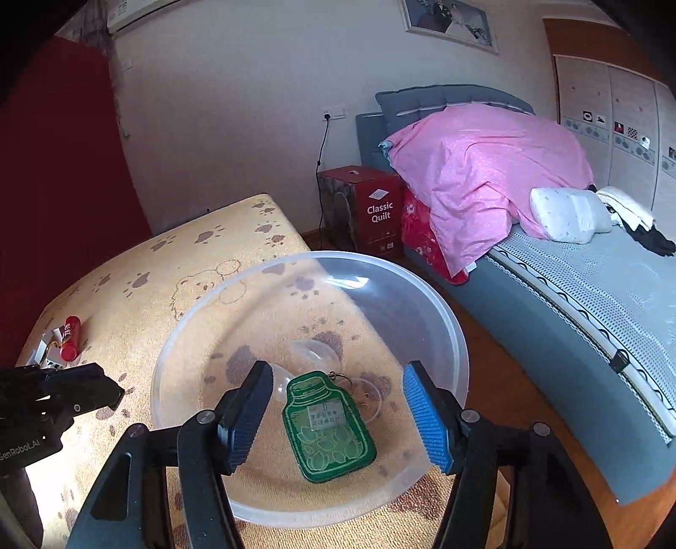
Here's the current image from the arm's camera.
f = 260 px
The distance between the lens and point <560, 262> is 70cm.
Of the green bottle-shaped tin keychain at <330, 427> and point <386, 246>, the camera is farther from point <386, 246>.
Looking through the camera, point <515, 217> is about 81cm away.
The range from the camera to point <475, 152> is 80cm.
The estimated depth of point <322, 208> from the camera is 163cm.
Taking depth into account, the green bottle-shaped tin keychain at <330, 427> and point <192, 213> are 178cm apart.
